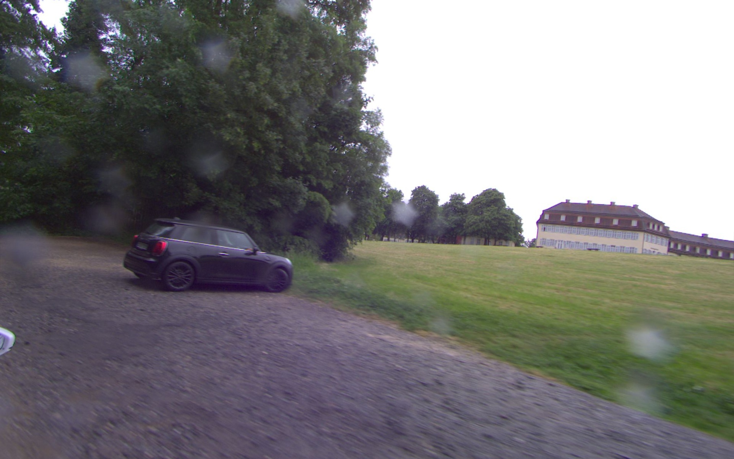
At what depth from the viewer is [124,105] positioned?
12321 millimetres

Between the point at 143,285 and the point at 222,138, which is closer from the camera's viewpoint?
the point at 143,285

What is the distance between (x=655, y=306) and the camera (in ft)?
42.7

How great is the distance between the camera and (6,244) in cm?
1139

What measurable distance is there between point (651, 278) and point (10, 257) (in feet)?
91.7

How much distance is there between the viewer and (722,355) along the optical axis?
24.9 ft

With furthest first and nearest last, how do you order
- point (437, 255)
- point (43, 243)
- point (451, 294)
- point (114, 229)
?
point (437, 255) > point (114, 229) > point (43, 243) > point (451, 294)

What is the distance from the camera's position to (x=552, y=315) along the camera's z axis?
32.9 feet

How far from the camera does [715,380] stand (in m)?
6.02

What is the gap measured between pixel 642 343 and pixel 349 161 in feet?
47.8

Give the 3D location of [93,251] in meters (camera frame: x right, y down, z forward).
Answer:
(-9.25, 0.36, 12.66)

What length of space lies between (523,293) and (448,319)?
21.3 feet

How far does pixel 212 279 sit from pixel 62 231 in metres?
12.0

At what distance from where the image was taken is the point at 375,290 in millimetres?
10502

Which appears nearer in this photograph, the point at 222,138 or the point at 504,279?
the point at 222,138

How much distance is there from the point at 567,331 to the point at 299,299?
6.09 meters

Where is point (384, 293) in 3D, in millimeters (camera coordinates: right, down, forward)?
(413, 1363, 9905)

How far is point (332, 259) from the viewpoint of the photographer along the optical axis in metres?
20.4

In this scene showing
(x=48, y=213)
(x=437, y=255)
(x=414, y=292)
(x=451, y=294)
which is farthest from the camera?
(x=437, y=255)

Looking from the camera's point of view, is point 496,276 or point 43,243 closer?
point 43,243

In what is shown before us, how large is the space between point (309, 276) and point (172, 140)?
7745 mm

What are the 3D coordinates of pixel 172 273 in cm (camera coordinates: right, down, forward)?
(-396, 65, 763)

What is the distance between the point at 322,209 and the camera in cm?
1832
